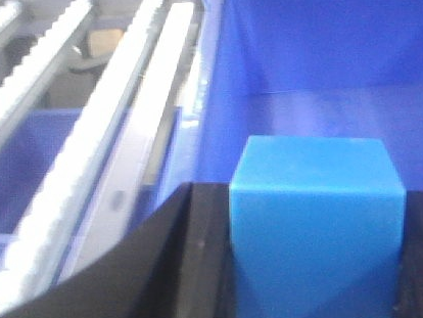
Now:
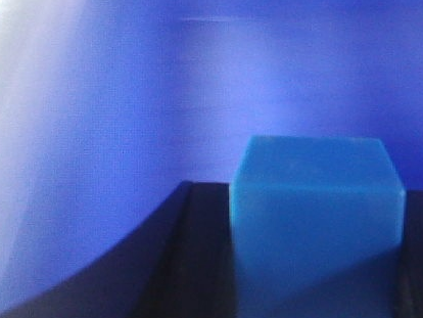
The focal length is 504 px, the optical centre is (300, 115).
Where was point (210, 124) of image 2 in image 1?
hidden
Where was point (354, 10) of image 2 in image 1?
[378, 83]
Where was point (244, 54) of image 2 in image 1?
[301, 111]
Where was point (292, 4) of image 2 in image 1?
[334, 79]
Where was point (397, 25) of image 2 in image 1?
[411, 91]
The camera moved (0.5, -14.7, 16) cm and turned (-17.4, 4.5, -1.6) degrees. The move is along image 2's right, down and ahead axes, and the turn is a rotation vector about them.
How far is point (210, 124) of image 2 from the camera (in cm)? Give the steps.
In image 1: hidden, so can't triangulate
Depth by eye: about 42.1 cm
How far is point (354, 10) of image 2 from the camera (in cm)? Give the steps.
In image 1: (378, 83)
Lens distortion: small
With the camera's turn undone = (378, 83) rotated by (17.4, -4.5, 1.6) degrees = (345, -76)
Shift in y = -76 - 10 = -86 px
Pixels from centre = -76 - 115 = -191 px
Depth = (focal length * move down - pixels from centre * move ahead) / shift = (504 * (-14.7) - (-191) * 16) / (-86) = (-7408.8 - (-3056)) / (-86) = -4352.8 / (-86) = 50.6 cm
